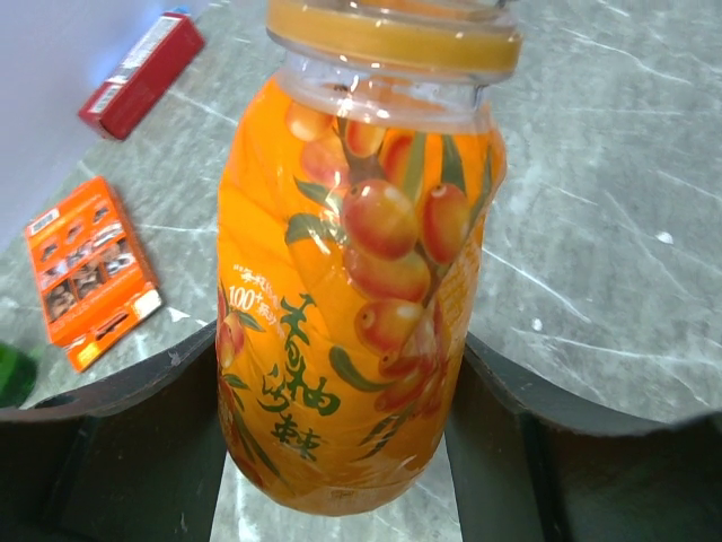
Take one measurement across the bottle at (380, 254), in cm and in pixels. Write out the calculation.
Real size ≈ 5.2 cm
Edge pixels: (219, 216), (477, 277)
Size in pixels = √((477 − 219)² + (277 − 216)²) = 265 px
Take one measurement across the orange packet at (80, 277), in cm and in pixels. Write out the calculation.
Real size ≈ 10.4 cm
Edge pixels: (41, 296), (141, 250)
Size in pixels = √((141 − 41)² + (296 − 250)²) = 110 px
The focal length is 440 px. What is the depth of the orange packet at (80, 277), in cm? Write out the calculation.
Depth = focal length × real size ÷ size in pixels = 440 × 10.4 ÷ 110 = 41.6 cm
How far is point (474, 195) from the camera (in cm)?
7.3
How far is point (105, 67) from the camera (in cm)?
57.3
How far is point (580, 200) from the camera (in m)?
0.330
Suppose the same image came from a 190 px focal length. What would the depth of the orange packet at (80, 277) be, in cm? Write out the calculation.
Depth = focal length × real size ÷ size in pixels = 190 × 10.4 ÷ 110 = 18.0 cm
